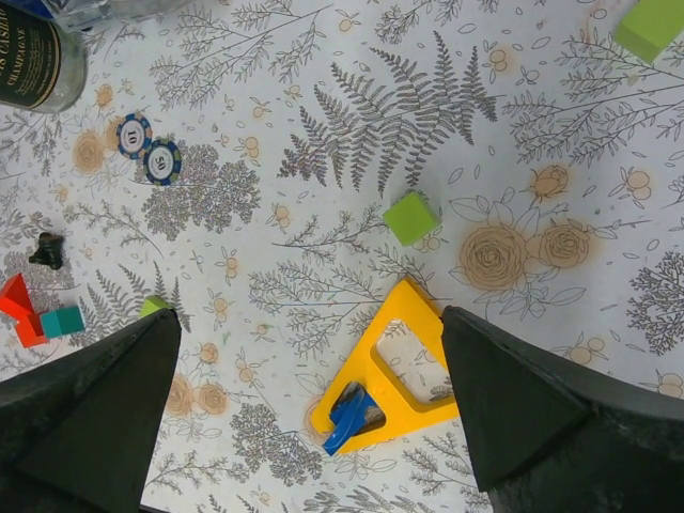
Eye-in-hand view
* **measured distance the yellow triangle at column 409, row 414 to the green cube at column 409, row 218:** 130 mm
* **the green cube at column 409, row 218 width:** 26 mm
